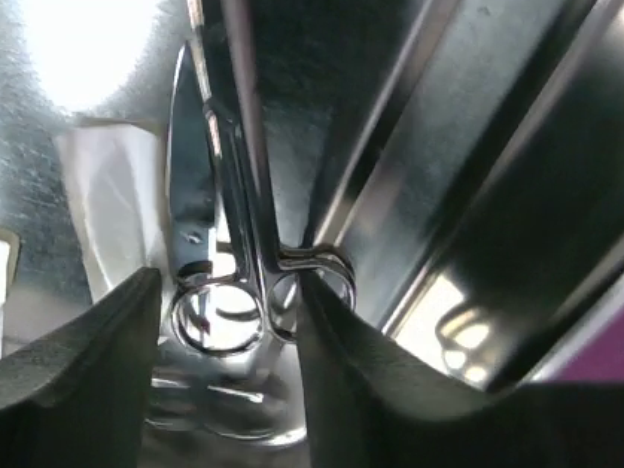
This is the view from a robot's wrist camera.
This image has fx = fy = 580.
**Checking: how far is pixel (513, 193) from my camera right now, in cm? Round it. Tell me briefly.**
Pixel (513, 193) sits 13 centimetres from the camera.

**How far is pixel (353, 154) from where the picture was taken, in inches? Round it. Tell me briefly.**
Measured from the camera, pixel (353, 154) is 5 inches away.

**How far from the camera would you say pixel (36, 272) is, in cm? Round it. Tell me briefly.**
Pixel (36, 272) is at a depth of 15 centimetres.

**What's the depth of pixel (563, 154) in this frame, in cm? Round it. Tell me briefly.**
The camera is separated from pixel (563, 154) by 13 centimetres.

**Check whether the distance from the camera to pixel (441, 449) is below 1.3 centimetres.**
nope

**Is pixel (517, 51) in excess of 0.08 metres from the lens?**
yep

